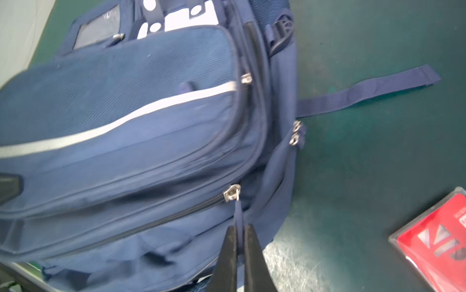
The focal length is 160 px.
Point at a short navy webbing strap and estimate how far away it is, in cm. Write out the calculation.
Position in the image: (420, 76)
Endpoints: (364, 80), (369, 98)
Apparent size = √((369 - 364)² + (98 - 80)²) = 19 px
Physical size ≈ 2.3 cm
Distance from the camera = focal length · physical size / apparent size = 160 · 2.3 / 19 = 19.4 cm
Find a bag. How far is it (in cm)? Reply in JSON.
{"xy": [153, 126], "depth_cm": 12.6}
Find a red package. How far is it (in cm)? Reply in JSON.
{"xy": [431, 240], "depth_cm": 16.0}
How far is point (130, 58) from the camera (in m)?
0.158
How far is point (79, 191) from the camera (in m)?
0.116
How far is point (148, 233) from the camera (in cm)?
11.6
